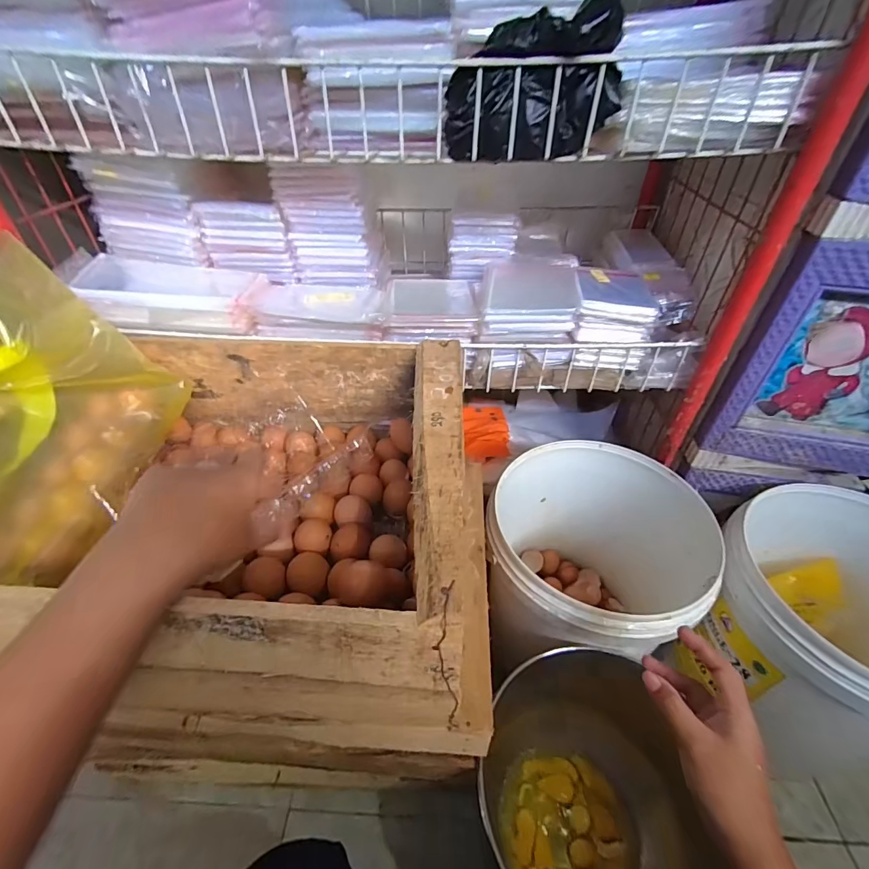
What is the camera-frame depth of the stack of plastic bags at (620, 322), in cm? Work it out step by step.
Edges: (615, 270), (615, 369)
Physical span across the line of sight ≈ 14.5 cm
Span in the image = 369 − 270 = 99 px
Focal length ≈ 430 px
Distance = focal length × physical span / span in the image = 430 × 14.5 / 99 = 63.0 cm
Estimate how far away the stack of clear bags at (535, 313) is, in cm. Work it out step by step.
Edges: (542, 259), (542, 367)
Physical span across the line of sight ≈ 16.1 cm
Span in the image = 367 − 259 = 108 px
Distance = focal length × physical span / span in the image = 430 × 16.1 / 108 = 64.1 cm
